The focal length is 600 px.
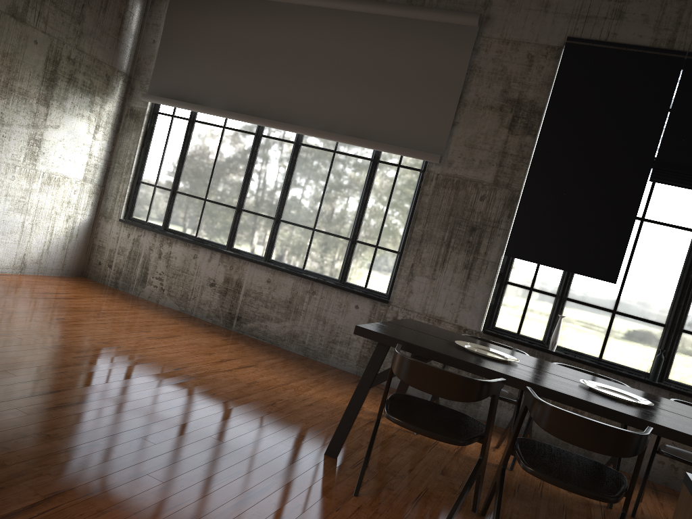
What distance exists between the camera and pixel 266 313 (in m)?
7.88

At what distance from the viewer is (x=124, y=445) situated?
3.72m

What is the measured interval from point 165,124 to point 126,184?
1055mm

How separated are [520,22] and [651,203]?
2523 mm

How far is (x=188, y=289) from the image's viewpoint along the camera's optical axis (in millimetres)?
8319

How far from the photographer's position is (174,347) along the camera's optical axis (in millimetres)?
6364

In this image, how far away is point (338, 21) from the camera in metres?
7.59

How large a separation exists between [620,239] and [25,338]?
5972 millimetres

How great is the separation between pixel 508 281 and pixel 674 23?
3.19 m

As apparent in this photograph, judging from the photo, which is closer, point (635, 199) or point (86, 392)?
point (86, 392)

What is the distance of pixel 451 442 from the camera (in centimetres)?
373

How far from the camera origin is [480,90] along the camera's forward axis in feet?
22.9

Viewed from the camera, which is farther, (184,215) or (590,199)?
(184,215)

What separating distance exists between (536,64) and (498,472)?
478cm

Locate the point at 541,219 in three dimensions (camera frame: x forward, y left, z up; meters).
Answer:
(6.72, -2.20, 0.67)

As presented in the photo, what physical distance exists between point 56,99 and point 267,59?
2.76 metres

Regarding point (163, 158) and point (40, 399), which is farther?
point (163, 158)

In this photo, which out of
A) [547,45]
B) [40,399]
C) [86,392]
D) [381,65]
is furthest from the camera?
[381,65]

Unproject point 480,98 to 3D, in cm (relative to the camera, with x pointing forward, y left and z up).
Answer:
(698, -157, 210)

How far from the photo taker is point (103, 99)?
841 cm

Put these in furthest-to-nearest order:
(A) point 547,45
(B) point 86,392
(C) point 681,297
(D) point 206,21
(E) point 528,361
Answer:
1. (D) point 206,21
2. (A) point 547,45
3. (C) point 681,297
4. (E) point 528,361
5. (B) point 86,392

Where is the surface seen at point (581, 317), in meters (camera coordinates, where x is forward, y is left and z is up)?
(6.62, -2.60, -0.43)

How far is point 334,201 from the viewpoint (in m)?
7.70
